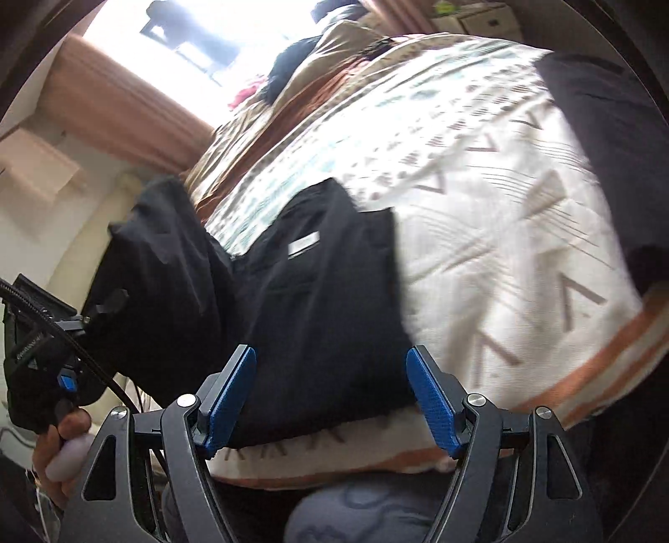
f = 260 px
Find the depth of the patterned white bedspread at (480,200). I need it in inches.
8.1 inches
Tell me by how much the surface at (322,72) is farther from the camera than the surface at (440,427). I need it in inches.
27.8 inches
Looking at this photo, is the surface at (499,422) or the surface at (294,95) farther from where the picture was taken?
the surface at (294,95)
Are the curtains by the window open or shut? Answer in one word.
Open
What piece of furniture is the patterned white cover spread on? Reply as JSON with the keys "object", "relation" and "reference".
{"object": "patterned white cover", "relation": "on", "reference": "bed"}
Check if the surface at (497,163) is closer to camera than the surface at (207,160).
yes
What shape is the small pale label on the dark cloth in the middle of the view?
The label is a small rectangle.
